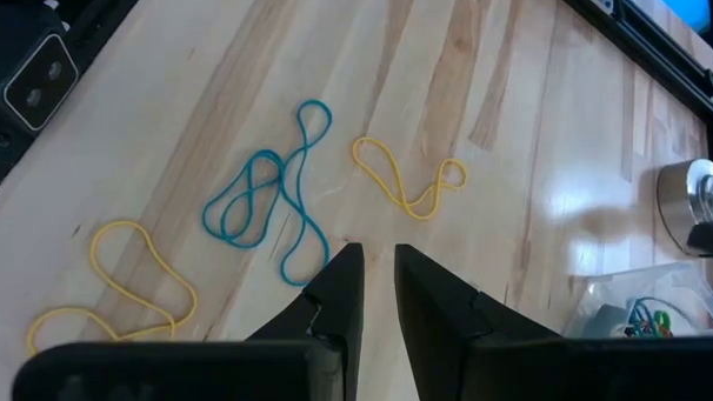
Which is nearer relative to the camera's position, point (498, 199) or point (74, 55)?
point (74, 55)

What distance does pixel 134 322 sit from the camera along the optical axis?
8.47 inches

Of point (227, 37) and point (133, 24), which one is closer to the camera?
point (133, 24)

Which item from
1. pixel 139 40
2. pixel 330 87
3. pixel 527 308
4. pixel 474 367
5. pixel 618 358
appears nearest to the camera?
pixel 618 358

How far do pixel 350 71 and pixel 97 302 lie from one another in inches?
9.61

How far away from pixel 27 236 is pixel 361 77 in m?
0.253

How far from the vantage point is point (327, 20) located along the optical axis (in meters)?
0.324

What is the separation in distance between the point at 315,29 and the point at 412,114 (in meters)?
0.109

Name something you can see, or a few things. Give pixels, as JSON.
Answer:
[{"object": "blue band", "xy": [271, 201]}]

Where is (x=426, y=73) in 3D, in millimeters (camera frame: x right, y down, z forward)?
(66, -120, 362)

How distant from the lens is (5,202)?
0.658ft

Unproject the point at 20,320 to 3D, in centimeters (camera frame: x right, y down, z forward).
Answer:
(-17.3, 6.2, 19.3)

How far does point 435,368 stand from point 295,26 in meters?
0.296

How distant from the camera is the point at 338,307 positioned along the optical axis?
0.223 ft

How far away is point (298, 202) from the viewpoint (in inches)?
10.87

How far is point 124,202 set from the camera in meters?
0.226

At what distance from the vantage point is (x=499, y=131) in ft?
1.280

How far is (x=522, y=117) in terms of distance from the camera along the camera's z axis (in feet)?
1.351
